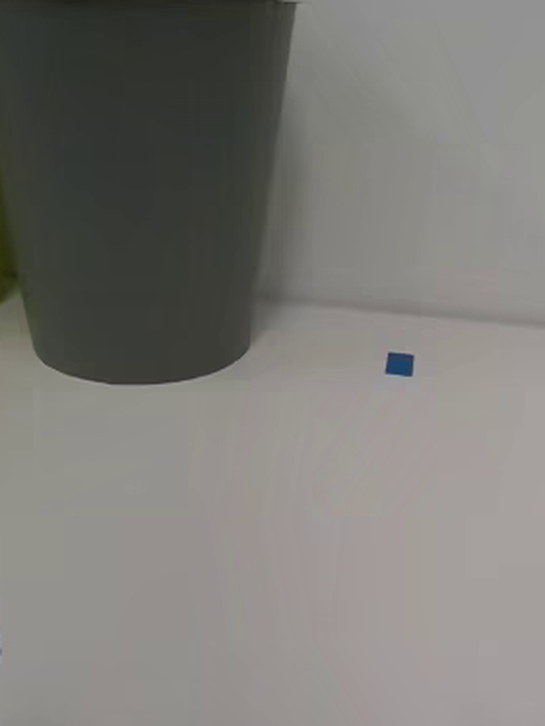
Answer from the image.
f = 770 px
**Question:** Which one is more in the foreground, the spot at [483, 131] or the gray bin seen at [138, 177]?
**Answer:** gray bin seen at [138, 177]

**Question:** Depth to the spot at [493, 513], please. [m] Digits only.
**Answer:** 0.380

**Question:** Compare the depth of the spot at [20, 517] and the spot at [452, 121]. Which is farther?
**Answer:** spot at [452, 121]

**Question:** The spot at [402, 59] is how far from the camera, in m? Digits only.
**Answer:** 0.558

